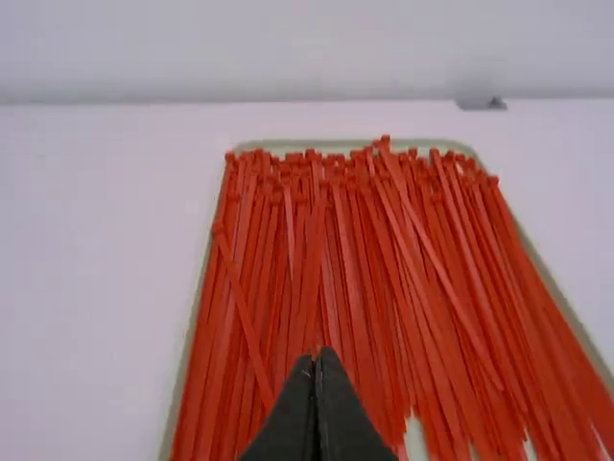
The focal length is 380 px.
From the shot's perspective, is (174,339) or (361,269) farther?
(361,269)

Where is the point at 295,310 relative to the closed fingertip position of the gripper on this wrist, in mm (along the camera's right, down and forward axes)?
(-14, 19, 167)

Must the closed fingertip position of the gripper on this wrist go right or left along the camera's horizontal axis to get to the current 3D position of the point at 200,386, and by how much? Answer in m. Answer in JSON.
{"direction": "left", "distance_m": 0.070}

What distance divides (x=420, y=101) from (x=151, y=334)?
1.456 ft

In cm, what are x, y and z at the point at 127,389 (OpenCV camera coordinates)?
(-11.5, 9.4, 22.6)

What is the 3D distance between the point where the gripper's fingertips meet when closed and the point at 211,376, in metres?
0.158

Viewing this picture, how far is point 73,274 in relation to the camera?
28.9cm

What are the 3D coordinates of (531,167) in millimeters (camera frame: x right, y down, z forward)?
(231, -71, 399)

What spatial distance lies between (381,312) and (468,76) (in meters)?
0.411

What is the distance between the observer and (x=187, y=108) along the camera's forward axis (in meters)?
0.491

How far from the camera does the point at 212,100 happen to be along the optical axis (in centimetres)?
52.3

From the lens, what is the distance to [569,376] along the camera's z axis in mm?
230

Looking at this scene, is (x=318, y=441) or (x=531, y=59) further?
(x=531, y=59)

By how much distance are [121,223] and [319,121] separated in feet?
0.854

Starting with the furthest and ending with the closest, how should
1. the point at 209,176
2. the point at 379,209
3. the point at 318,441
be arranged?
1. the point at 209,176
2. the point at 379,209
3. the point at 318,441

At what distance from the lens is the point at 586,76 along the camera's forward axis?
0.526 metres

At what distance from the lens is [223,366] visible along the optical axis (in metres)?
0.230

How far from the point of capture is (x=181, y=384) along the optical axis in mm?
226

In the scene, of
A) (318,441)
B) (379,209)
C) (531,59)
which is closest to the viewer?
(318,441)

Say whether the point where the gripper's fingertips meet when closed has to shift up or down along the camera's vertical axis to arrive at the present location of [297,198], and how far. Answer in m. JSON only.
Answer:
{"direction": "up", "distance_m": 0.067}

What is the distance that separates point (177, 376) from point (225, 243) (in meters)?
0.109

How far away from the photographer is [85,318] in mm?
261

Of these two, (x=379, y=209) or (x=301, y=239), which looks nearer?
(x=301, y=239)

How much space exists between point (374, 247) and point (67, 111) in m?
0.441

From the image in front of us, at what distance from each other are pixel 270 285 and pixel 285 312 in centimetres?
2.7

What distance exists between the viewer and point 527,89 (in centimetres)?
53.5

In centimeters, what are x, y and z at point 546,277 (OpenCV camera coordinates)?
(18.1, 3.4, 29.1)
